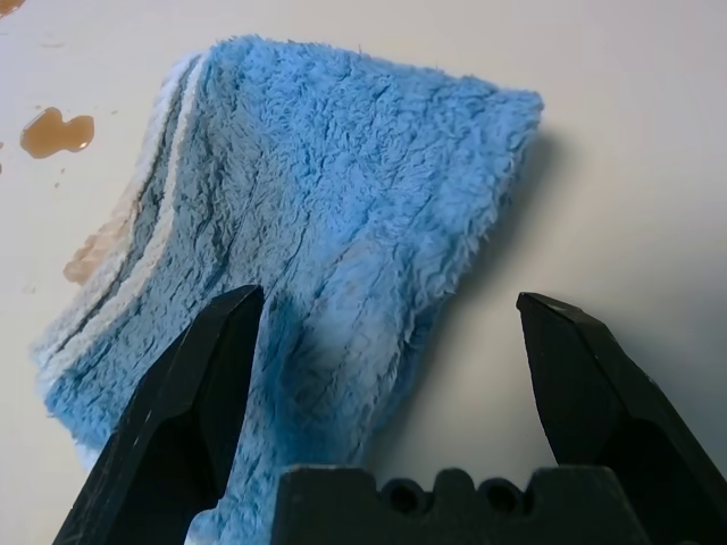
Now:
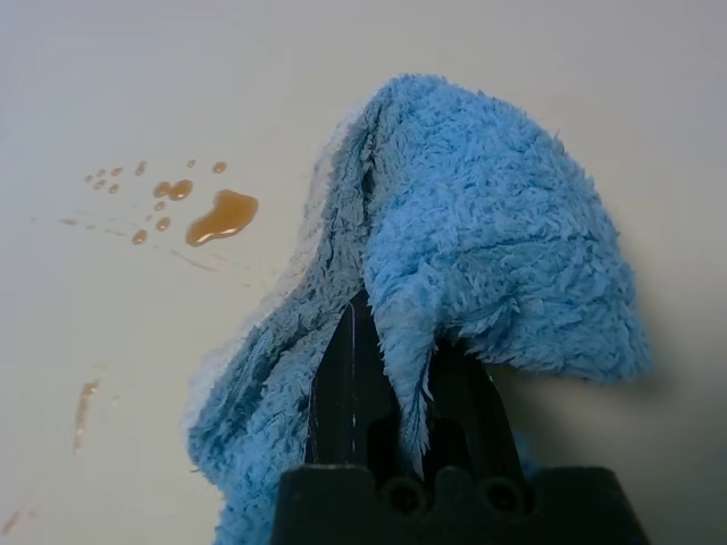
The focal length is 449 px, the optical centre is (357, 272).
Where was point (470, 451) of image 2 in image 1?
on the gripper
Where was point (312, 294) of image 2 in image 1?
moved
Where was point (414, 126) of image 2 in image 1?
moved
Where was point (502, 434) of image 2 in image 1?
on the gripper
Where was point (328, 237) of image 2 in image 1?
moved
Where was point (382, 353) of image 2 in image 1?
moved
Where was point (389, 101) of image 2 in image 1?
moved
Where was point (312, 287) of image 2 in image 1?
moved
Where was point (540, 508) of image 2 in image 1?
on the gripper
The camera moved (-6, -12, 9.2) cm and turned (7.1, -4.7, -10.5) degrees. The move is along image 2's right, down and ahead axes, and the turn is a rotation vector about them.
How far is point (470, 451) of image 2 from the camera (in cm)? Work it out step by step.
Same point in image 1: it moves with the camera, so can't triangulate
Depth ≈ 7.2 cm
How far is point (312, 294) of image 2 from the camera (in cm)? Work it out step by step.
Same point in image 1: it moved, so can't triangulate
Depth ≈ 11.6 cm
